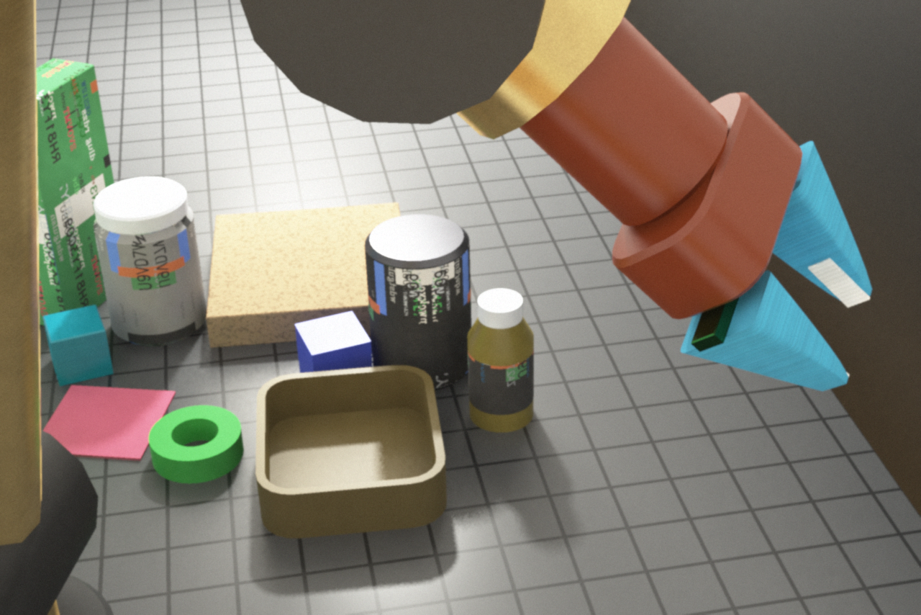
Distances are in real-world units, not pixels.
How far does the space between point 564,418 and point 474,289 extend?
18.7cm

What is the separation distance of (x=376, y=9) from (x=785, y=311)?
19.6 centimetres

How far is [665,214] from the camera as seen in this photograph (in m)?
0.54

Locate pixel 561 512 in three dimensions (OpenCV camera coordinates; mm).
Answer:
(65, 131, 913)

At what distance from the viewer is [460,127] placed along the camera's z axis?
141.1 cm

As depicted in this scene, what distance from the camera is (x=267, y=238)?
1172mm

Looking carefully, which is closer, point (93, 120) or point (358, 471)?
point (358, 471)

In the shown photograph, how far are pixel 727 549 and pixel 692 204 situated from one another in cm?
40.8

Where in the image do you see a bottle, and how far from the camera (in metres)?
(501, 364), 0.956 metres

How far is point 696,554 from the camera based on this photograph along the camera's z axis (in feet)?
2.88

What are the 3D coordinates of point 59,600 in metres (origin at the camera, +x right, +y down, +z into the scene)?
(-0.227, 0.166, 0.806)

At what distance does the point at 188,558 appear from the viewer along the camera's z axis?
2.904 ft

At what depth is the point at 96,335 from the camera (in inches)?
40.82

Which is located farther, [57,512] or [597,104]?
[57,512]

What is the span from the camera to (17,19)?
0.56 meters

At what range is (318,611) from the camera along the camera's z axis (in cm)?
84.3

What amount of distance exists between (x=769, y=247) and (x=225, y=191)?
846 mm

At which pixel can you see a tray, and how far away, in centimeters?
[347, 449], 97.0 centimeters

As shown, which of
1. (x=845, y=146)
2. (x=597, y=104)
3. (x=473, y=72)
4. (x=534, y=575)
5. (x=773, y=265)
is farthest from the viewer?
(x=773, y=265)
